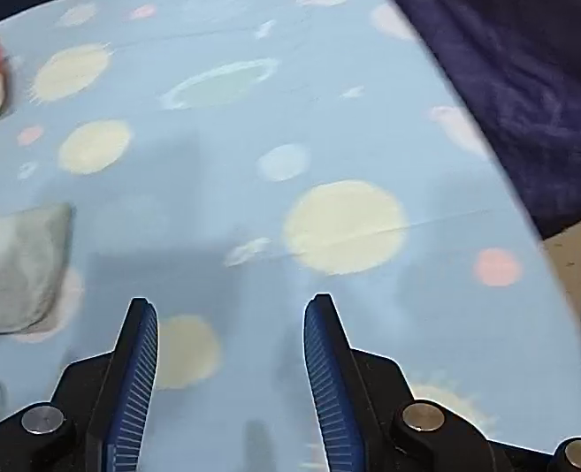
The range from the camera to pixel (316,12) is 0.353 meters.
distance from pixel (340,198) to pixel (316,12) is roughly 0.164 meters
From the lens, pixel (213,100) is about 0.315 meters away.
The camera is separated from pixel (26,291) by 0.253 meters.
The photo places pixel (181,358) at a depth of 0.222 meters.
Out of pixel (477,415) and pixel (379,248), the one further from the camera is pixel (379,248).
